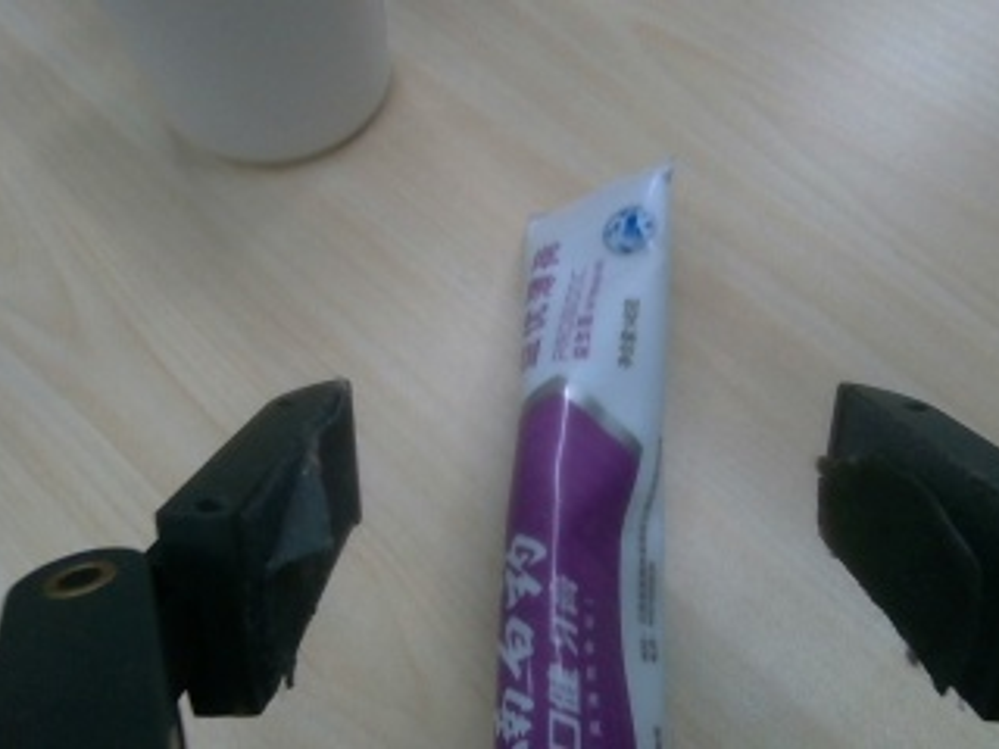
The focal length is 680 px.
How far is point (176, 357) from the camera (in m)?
0.17
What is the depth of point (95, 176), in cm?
19.8
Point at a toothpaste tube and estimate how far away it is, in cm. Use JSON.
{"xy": [579, 616], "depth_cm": 12.5}
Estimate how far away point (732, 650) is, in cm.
14.7
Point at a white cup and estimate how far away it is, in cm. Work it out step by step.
Location: (263, 70)
Opposite edges: (151, 81), (385, 81)
Size in the image = 385 - 151 = 234 px
Real size: about 6.2 cm
Depth = focal length * real size / size in the image = 680 * 6.2 / 234 = 18.0 cm
